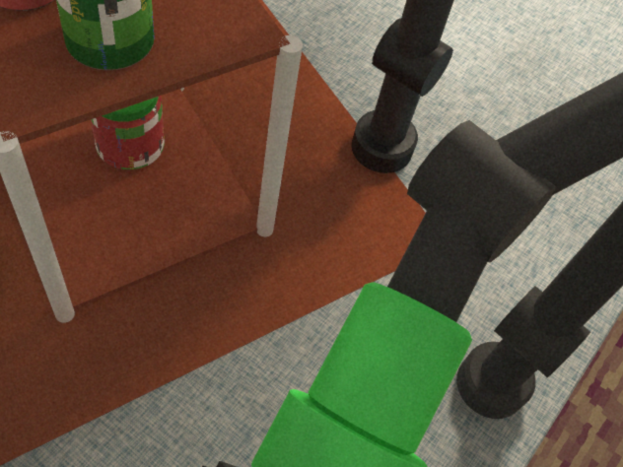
### Please tell me the depth of the point at x=389, y=322 as seen from the camera. Tell me briefly.
Maybe 37.5 cm.

### Camera-to-point at x=594, y=392 range? Answer in a sentence.
The camera is 167.8 cm from the point at x=594, y=392.

### How far away does the point at x=364, y=349 sit from the point where this was shot? Tell me briefly.
Depth: 37.6 cm.

### What depth would a depth sensor at the camera report for the point at x=565, y=415? Tell me briefly.
164.1 cm.

### Give the depth of the point at x=33, y=163 relative to the camera. Tell me briefly.
About 81.8 cm from the camera.

### Find the distance between the point at x=419, y=214 and the camera. Tell me briefly.
Roughly 85.6 cm from the viewpoint.

### What depth would a depth sensor at the camera report for the point at x=364, y=258? Answer in a sentence.
That's 81.7 cm.

